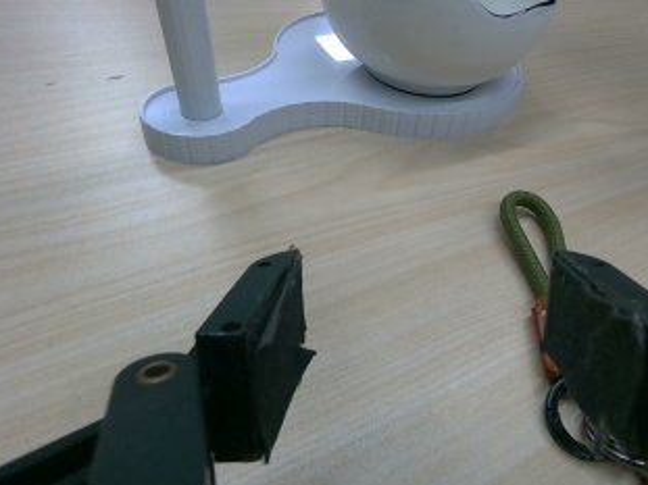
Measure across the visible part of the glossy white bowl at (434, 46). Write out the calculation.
Real size ~ 10.0 cm
Edge pixels: (346, 47), (532, 47)
Size in pixels = 532 - 346 = 186 px
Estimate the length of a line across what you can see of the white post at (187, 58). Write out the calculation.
Real size ~ 1.9 cm
Edge pixels: (171, 62), (214, 53)
Size in pixels = sqrt((214 - 171)**2 + (62 - 53)**2) = 44 px
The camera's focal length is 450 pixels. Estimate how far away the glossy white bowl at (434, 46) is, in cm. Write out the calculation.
Distance = focal length * real size / size in pixels = 450 * 10.0 / 186 = 24.2 cm
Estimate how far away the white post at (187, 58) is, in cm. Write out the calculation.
Distance = focal length * real size / size in pixels = 450 * 1.9 / 44 = 19.4 cm
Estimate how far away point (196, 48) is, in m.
0.200
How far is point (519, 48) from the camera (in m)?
0.238
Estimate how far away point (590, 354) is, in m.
0.083
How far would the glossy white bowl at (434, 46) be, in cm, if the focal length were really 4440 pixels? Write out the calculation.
Distance = focal length * real size / size in pixels = 4440 * 10.0 / 186 = 238.7 cm
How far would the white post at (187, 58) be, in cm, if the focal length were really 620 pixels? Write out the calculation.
Distance = focal length * real size / size in pixels = 620 * 1.9 / 44 = 26.8 cm
